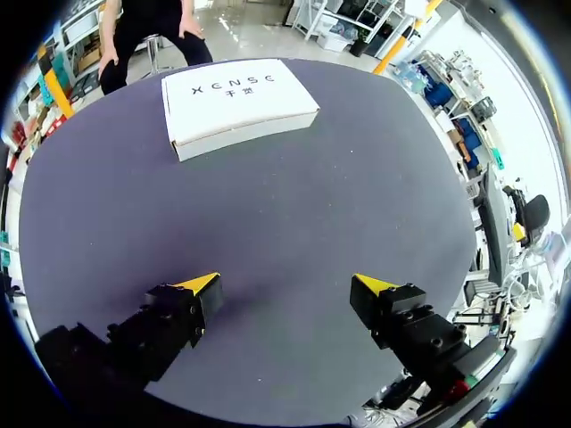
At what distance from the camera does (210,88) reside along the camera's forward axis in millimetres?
189

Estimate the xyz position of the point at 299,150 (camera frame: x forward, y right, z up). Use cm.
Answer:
(25.0, 1.7, 8.2)

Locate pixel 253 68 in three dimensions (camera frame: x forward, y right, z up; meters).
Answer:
(0.223, -0.050, 0.213)

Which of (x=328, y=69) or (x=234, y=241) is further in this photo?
(x=328, y=69)

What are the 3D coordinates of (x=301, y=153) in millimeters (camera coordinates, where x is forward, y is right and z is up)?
(250, 19, 76)

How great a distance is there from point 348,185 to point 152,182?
25.9 centimetres

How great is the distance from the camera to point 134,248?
0.508 ft

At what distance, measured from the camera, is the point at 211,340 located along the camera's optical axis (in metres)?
0.152

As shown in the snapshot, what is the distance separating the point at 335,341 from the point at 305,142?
0.894 feet

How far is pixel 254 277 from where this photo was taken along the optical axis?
0.613ft

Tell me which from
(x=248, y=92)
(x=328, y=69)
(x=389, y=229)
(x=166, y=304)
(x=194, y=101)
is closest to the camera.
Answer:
(x=166, y=304)

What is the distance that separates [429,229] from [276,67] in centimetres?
40.4

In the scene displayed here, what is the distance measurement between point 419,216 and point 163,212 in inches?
15.92

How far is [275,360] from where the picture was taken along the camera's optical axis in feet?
0.531

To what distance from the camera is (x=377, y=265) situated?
0.234 m

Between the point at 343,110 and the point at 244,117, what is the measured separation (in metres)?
0.212

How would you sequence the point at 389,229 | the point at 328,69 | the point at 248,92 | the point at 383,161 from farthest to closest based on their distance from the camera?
1. the point at 328,69
2. the point at 383,161
3. the point at 389,229
4. the point at 248,92

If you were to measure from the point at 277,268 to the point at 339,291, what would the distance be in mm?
83

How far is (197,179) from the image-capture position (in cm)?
19.9

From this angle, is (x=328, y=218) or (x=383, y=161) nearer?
(x=328, y=218)

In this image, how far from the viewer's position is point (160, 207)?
0.177 m

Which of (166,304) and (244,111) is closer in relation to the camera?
(166,304)

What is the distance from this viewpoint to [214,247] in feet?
0.605
